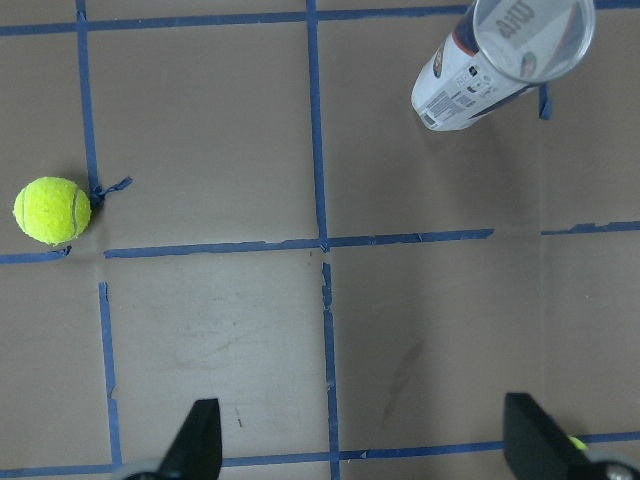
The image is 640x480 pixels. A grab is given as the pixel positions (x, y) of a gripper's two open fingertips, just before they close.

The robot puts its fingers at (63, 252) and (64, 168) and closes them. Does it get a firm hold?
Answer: Yes

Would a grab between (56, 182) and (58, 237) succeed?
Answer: No

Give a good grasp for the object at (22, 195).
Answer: [[55, 167], [59, 252]]

